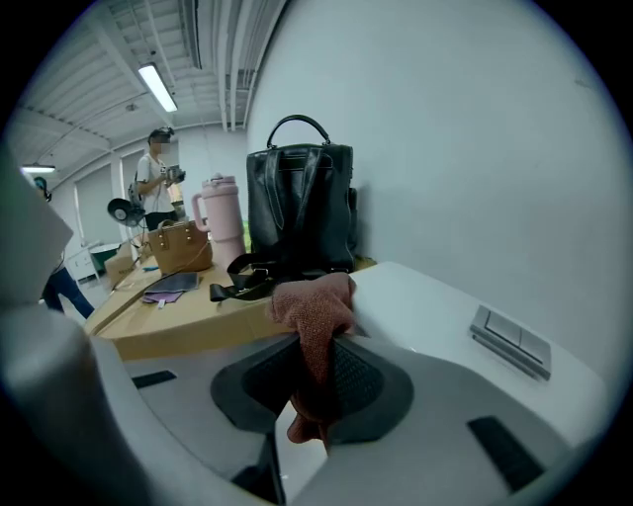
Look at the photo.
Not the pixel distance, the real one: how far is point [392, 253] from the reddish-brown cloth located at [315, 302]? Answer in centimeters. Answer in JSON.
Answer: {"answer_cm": 29.5}
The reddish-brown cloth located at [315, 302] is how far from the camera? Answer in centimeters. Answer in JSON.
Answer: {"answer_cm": 10.2}
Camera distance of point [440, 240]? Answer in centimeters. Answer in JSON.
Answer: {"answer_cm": 22.5}
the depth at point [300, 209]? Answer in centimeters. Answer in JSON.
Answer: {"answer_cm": 26.8}
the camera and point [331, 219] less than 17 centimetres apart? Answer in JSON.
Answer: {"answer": false}
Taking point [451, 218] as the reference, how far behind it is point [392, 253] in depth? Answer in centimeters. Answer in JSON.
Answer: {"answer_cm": 13.2}
